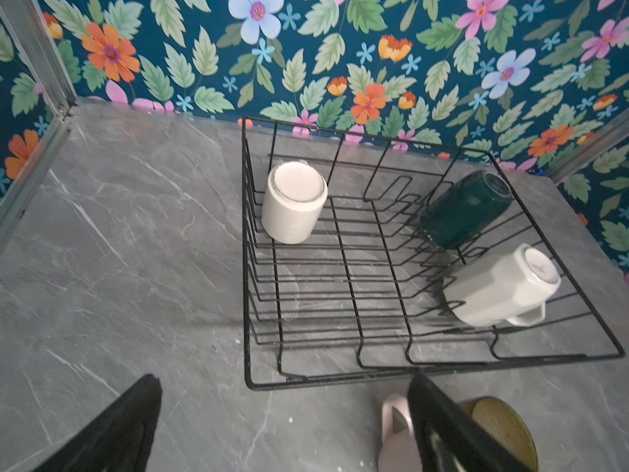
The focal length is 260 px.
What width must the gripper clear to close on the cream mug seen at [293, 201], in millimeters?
80 millimeters
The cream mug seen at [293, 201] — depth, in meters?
0.337 meters
